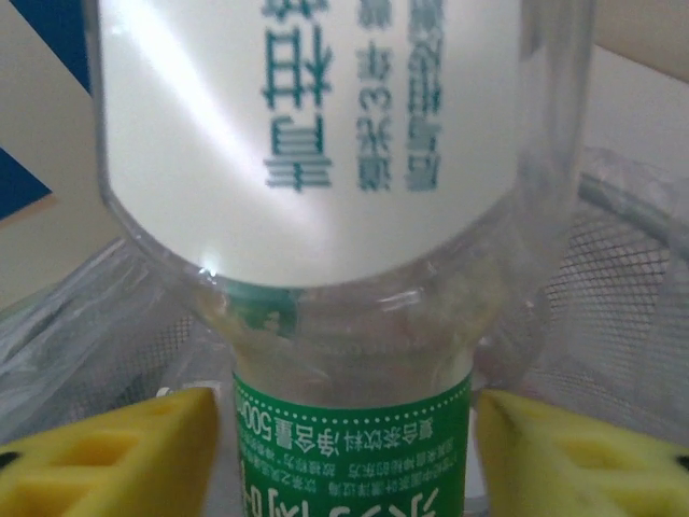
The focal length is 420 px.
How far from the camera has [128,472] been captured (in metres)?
0.060

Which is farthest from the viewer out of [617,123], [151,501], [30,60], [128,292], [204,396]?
[617,123]

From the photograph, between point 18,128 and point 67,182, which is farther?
point 67,182

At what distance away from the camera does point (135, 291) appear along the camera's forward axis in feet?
0.595

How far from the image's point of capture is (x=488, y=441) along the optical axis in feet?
0.294

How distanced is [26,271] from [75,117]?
0.831 ft

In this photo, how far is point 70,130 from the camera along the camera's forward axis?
50.9cm

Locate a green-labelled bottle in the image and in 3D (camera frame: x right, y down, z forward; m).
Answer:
[350,453], at (0.001, 0.033, 0.071)

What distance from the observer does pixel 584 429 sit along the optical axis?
0.238 feet

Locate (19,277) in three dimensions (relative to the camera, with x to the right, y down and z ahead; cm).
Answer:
(-46.7, 2.7, 60.7)

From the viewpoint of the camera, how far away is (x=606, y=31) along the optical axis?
0.599 metres

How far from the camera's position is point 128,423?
0.242 feet

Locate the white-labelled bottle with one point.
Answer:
(324, 129)

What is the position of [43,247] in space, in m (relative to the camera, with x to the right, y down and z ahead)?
(-0.421, -0.016, 0.591)

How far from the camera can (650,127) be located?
49.0 cm

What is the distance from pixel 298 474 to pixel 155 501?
23mm

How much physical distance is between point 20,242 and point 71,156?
0.499ft

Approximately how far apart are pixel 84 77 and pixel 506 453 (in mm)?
572
